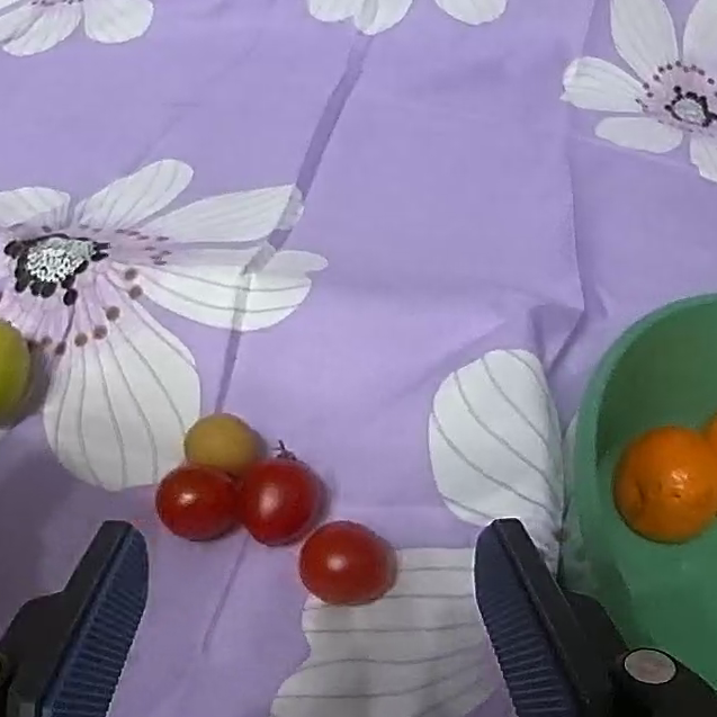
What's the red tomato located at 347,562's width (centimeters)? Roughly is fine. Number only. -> 3
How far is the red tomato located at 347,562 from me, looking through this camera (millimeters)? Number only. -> 211
